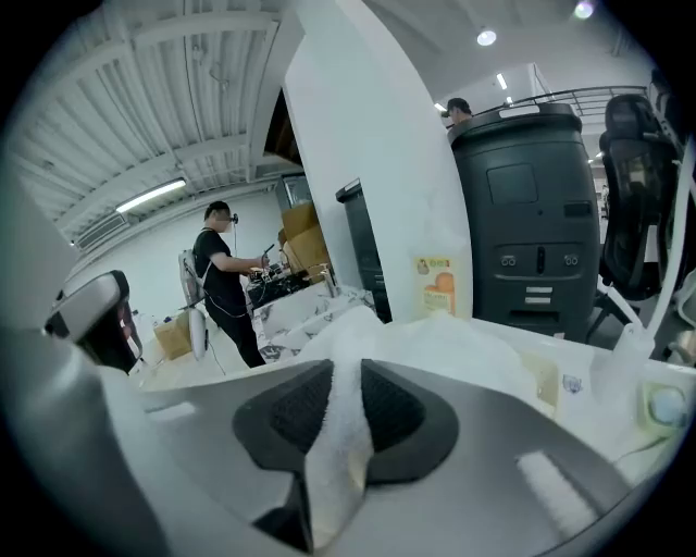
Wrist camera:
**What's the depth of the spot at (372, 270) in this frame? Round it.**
Around 1.11 meters

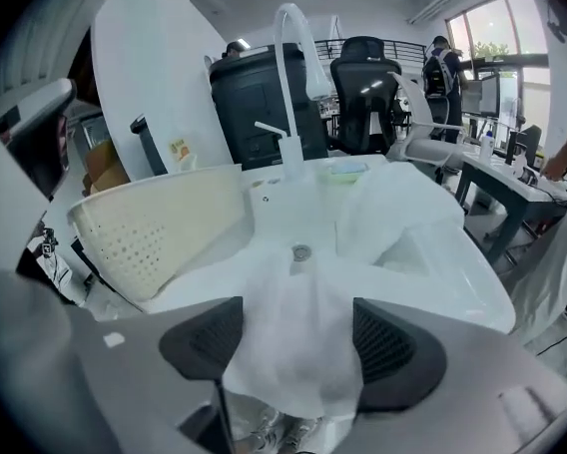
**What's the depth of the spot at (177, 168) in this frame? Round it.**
Around 0.44 meters

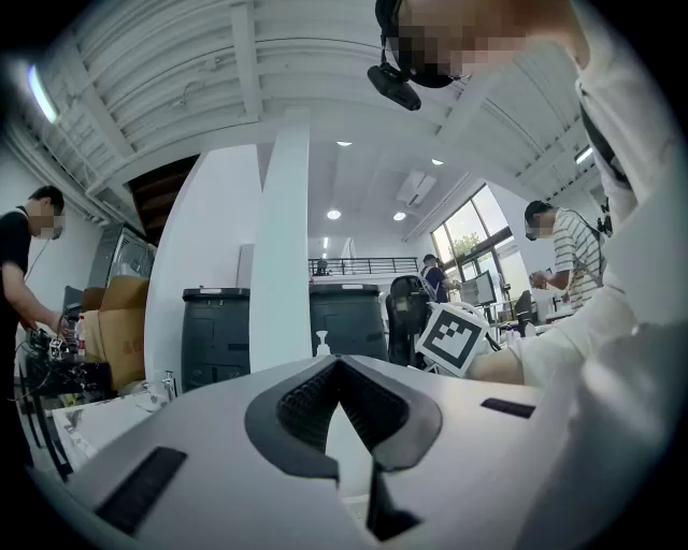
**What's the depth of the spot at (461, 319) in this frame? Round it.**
Around 0.41 meters

